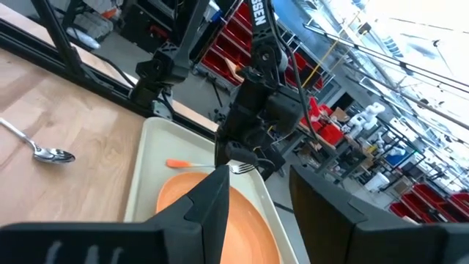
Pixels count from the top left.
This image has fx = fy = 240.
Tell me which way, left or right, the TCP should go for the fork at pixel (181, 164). Left
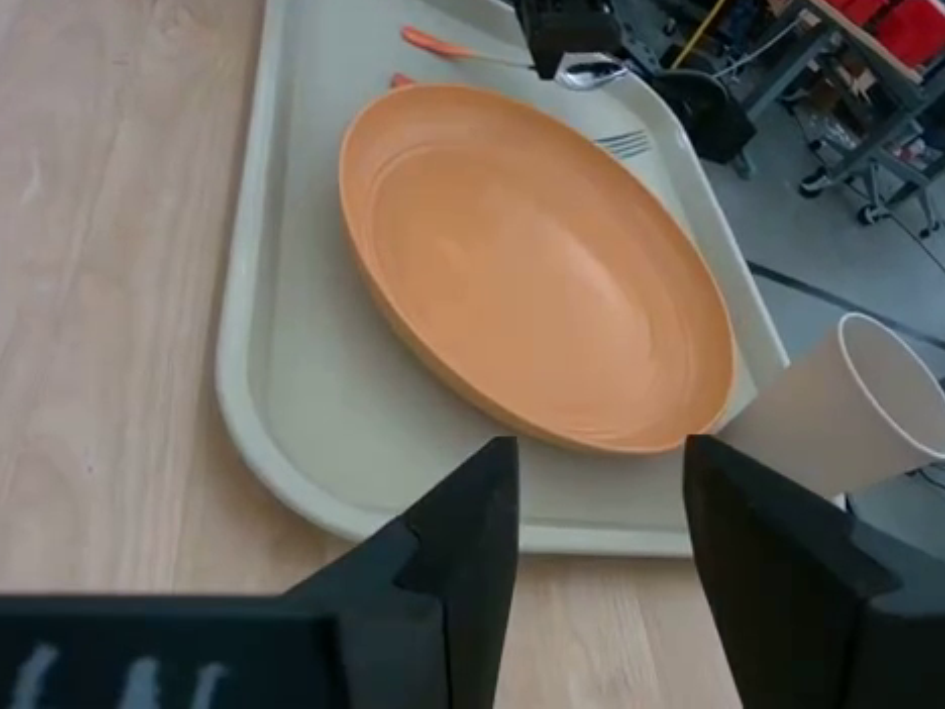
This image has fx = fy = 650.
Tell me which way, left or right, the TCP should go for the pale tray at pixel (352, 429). Left
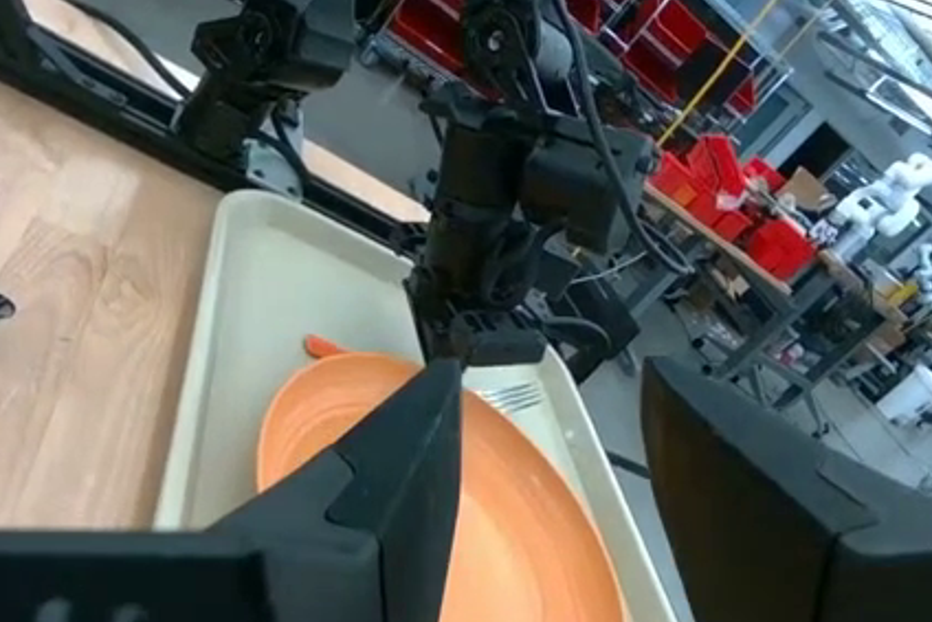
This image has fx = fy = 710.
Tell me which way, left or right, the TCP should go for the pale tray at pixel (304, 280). Left
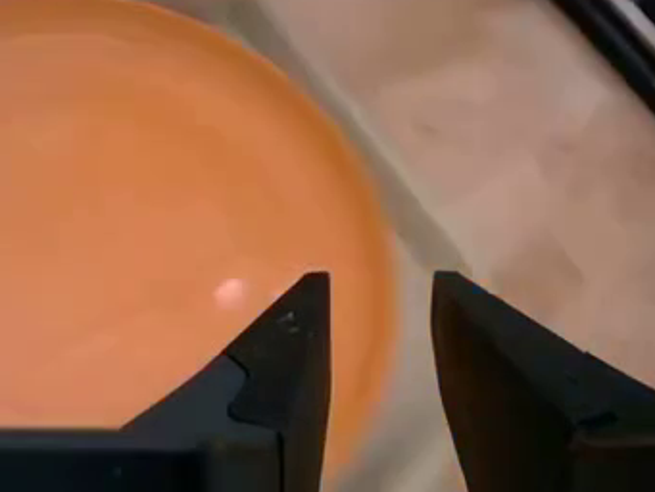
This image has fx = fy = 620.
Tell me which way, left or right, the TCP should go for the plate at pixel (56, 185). Left
